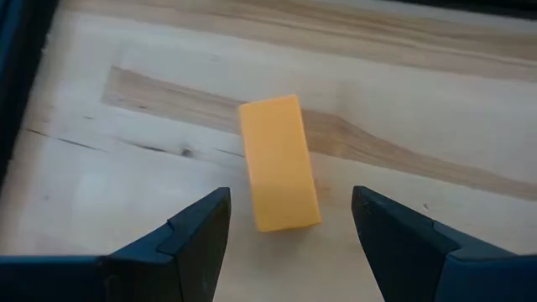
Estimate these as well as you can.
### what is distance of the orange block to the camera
The depth of the orange block is 4.9 in.

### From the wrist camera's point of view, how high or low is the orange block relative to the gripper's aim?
Relative to where the jaws point in the wrist view, the orange block is 0.3 in up.

